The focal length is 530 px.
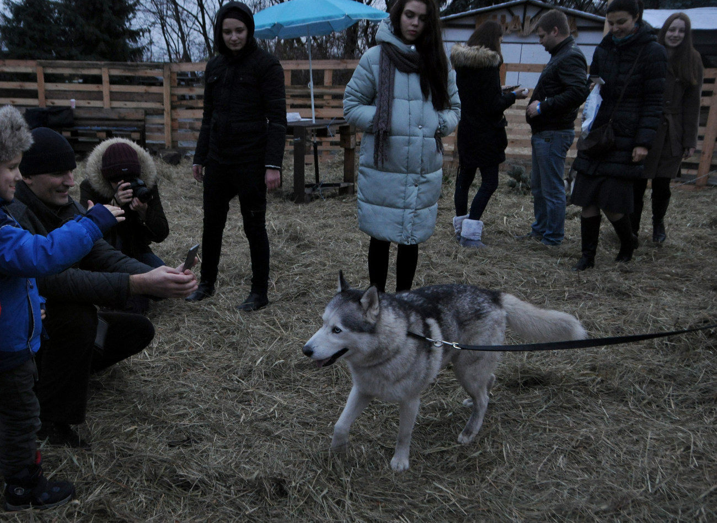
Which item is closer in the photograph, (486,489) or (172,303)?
(486,489)

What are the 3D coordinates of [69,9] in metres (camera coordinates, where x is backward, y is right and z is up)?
(-16.41, -8.92, 7.79)

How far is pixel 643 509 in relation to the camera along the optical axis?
82.9 inches

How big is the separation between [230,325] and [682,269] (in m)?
4.15

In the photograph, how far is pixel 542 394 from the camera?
9.87 ft

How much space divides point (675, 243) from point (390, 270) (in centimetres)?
327

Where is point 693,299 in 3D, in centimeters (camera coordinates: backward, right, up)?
(-429, 270, -30)

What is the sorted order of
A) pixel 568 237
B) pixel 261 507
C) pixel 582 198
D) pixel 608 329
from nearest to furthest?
pixel 261 507 < pixel 608 329 < pixel 582 198 < pixel 568 237

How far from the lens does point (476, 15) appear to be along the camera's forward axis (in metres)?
14.3

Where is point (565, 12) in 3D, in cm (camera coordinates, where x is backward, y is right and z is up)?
(-1372, 535, 643)

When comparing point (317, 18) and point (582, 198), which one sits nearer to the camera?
point (582, 198)

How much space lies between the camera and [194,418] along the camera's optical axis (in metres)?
2.78

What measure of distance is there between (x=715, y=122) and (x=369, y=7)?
6.25m

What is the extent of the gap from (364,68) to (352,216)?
3711 mm

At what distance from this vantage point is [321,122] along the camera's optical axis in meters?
8.57

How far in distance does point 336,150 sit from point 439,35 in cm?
891

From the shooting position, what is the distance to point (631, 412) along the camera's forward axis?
282cm

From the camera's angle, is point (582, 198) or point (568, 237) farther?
point (568, 237)

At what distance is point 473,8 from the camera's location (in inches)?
773

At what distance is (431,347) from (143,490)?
1.36 metres

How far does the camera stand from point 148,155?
387 centimetres

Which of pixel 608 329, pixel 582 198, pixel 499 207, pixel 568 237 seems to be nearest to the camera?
pixel 608 329

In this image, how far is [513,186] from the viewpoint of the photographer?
344 inches
